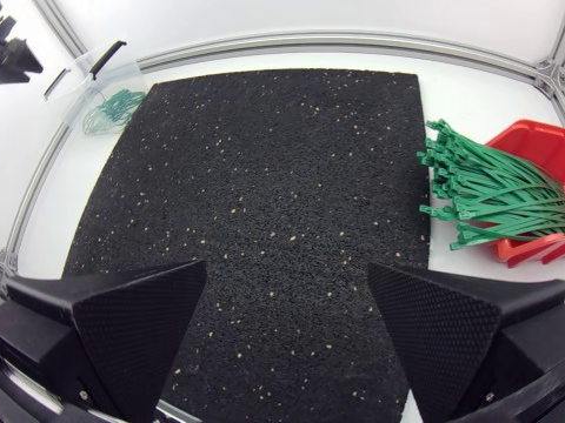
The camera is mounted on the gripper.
[request] Depth estimate for pixel x=280, y=99, please. Use centimetres.
[reply] Approximately 43.2cm.
[request] What is the true 3D distance from pixel x=177, y=46 to pixel x=288, y=48 in centimetres?
[reply] It comes to 32.6cm.
[request] Has pixel x=307, y=228 got more than 57cm of space between it and the camera?
[reply] Nope.
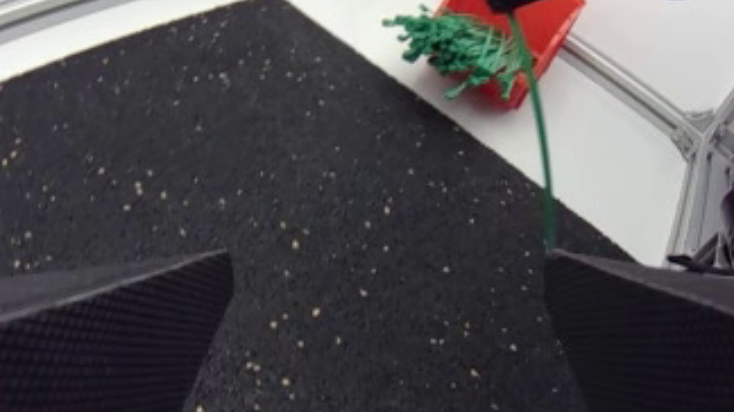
[request] Depth estimate for pixel x=23, y=164, please. Use centimetres.
[reply] Approximately 35.2cm.
[request] What is the true 3D distance from pixel x=127, y=177 to pixel x=692, y=177 in centimetres?
[reply] It comes to 70.5cm.
[request] Has pixel x=127, y=177 got more than 20cm of space between it and the camera?
[reply] Yep.
